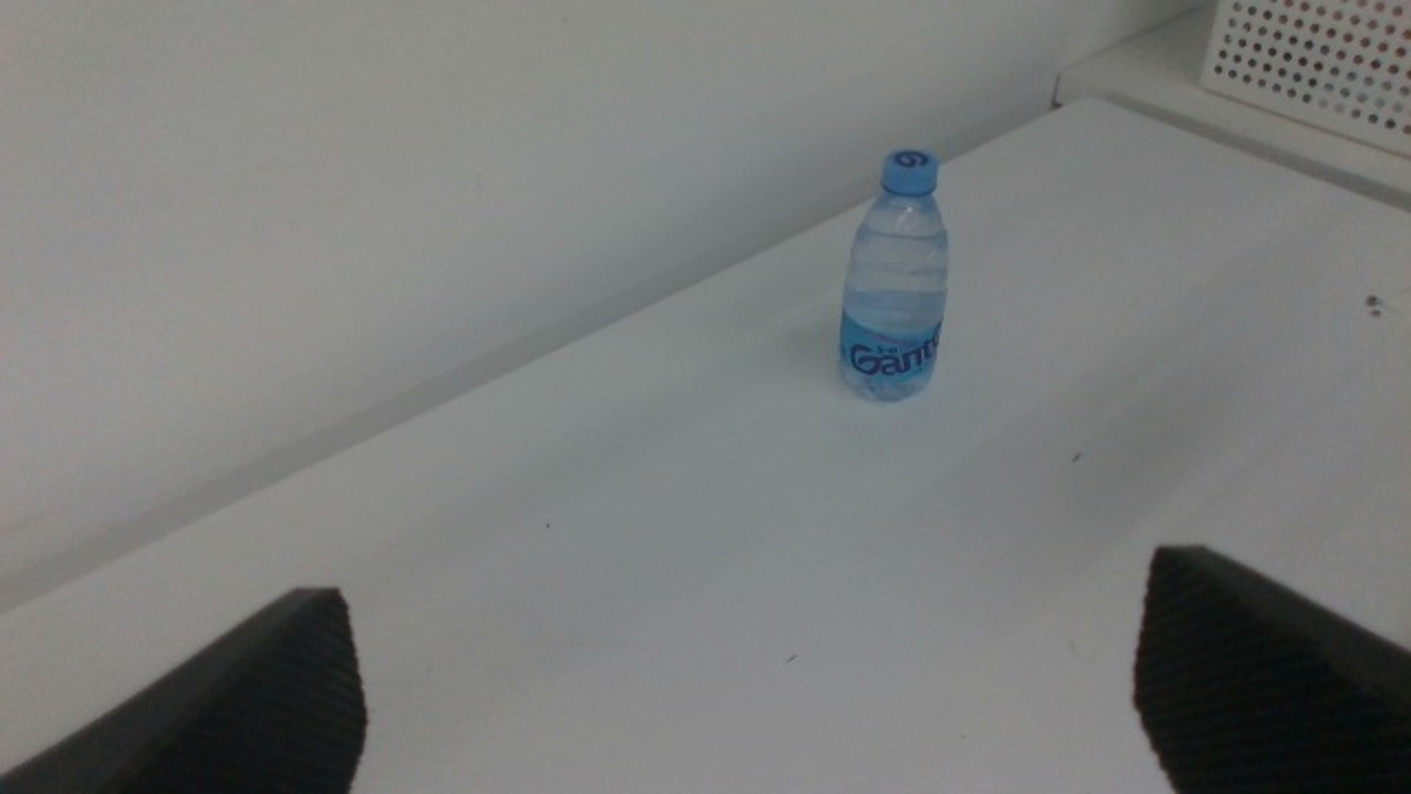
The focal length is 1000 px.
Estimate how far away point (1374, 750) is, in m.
0.082
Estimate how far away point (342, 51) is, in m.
0.538
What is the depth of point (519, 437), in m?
0.632
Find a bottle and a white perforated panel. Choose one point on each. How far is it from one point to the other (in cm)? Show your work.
Bottle: pixel (896, 287), depth ≈ 59.5 cm
White perforated panel: pixel (1312, 54), depth ≈ 88.3 cm
Offset in the image plane ≈ 48.3 cm
Depth offset = 88.3 − 59.5 = 28.8 cm
Distance = √(offset in the image plane² + depth offset²) = √(48.3² + 28.8²) = 56.2 cm
